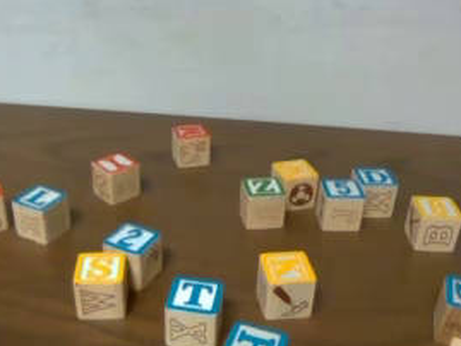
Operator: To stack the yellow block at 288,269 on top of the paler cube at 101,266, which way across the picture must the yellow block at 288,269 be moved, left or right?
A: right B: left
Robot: B
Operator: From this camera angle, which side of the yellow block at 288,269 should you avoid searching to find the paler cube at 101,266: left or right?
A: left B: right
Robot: B
